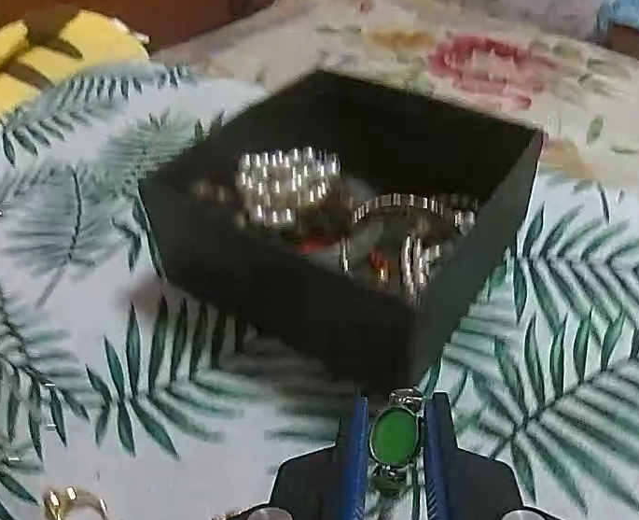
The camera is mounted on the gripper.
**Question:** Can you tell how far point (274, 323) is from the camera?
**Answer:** Approximately 22.5 centimetres

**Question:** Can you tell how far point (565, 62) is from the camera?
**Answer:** Approximately 113.0 centimetres

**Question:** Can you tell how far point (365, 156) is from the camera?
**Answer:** Approximately 30.4 centimetres

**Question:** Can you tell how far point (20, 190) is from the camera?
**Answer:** Approximately 33.3 centimetres

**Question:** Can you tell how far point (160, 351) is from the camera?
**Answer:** Approximately 23.4 centimetres

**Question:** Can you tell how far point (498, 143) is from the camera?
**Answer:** Approximately 25.8 centimetres

